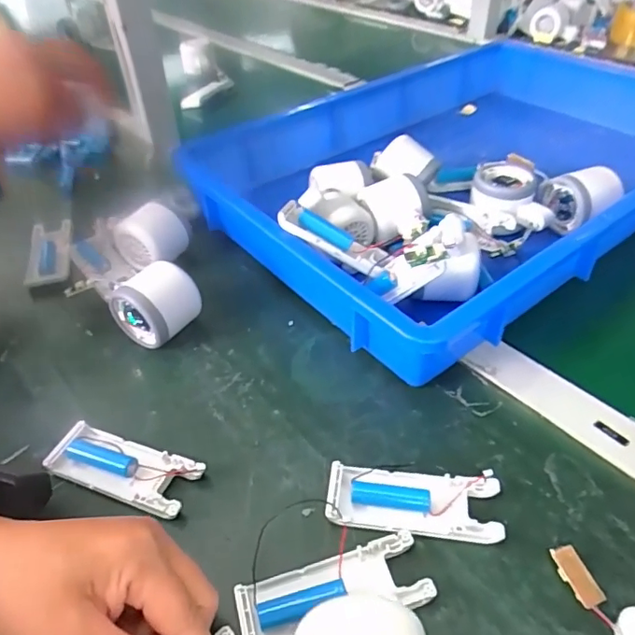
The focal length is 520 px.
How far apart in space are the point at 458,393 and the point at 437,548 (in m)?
0.12

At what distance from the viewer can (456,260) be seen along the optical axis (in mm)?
419

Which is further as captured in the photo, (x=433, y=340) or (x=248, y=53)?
(x=248, y=53)

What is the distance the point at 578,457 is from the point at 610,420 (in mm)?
40

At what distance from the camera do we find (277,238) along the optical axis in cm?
42.2

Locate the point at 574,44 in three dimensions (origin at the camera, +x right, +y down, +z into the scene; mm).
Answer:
(456, -484, 927)

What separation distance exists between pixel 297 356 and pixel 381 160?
0.800 ft

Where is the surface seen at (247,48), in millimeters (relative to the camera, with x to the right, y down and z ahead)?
(-130, -502, 974)

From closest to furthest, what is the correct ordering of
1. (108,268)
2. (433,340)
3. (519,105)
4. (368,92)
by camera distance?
1. (433,340)
2. (108,268)
3. (368,92)
4. (519,105)

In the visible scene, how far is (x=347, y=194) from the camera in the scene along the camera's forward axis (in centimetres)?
49.4

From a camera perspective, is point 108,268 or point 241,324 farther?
point 108,268

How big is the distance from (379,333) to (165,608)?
21.7 cm

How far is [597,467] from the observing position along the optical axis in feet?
1.14

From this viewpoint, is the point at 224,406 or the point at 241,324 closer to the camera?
the point at 224,406

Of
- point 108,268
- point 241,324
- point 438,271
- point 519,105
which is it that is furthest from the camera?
point 519,105

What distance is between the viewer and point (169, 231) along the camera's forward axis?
0.50 metres

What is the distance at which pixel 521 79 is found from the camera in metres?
0.73

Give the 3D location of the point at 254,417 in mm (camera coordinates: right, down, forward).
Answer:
(-47, 75, 390)

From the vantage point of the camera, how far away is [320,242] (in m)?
0.43

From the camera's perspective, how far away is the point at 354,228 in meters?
0.47

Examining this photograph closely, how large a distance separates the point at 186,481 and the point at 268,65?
0.79m

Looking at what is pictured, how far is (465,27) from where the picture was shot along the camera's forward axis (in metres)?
1.03

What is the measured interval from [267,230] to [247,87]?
58.7cm
